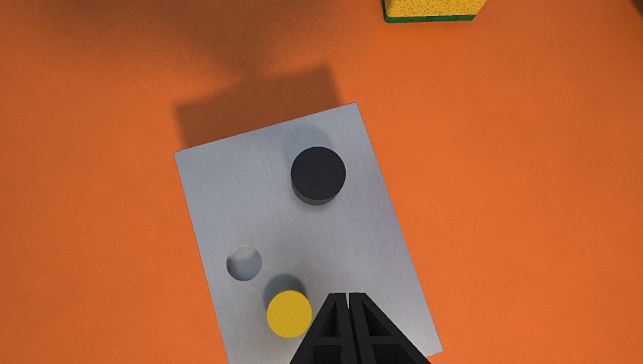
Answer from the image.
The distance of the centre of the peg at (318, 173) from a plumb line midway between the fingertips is 0.054 m.
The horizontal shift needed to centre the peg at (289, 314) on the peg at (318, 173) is 0.065 m.
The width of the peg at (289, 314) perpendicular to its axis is 0.020 m.
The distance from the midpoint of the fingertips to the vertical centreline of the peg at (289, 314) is 0.019 m.
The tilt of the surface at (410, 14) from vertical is 3 deg.
